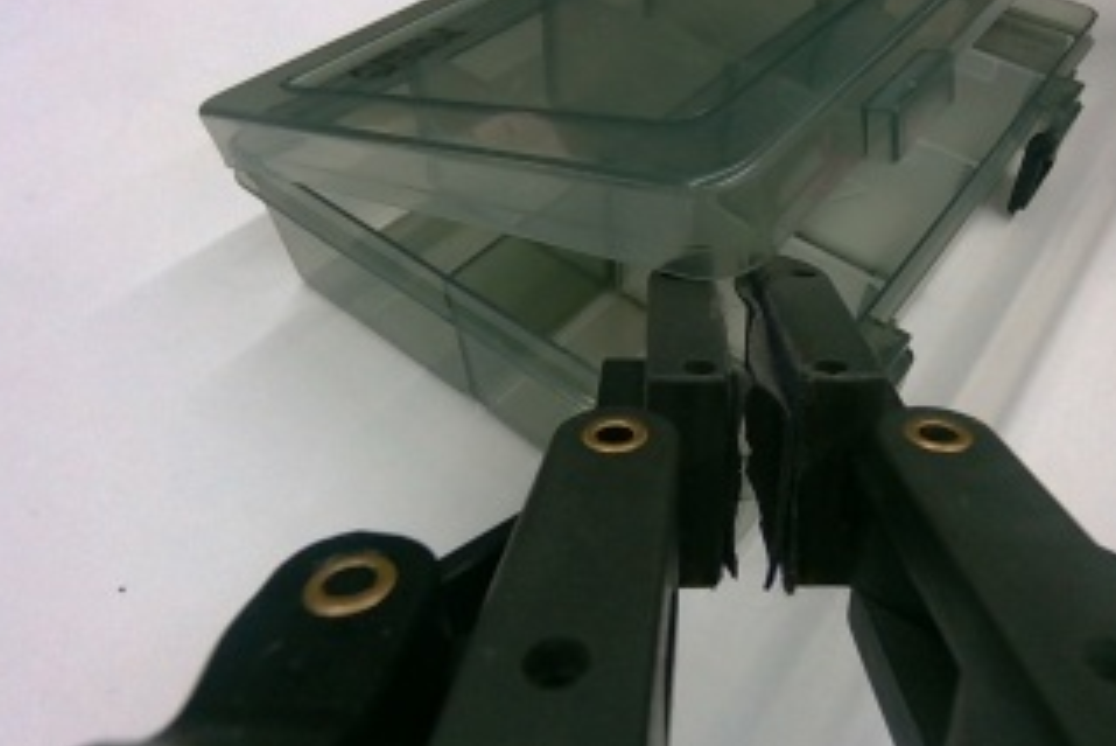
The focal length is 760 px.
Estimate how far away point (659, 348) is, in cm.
8.4
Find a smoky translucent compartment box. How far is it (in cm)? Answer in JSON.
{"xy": [795, 145], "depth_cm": 10.0}
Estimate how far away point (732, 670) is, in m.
0.133
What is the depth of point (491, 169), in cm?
10.7
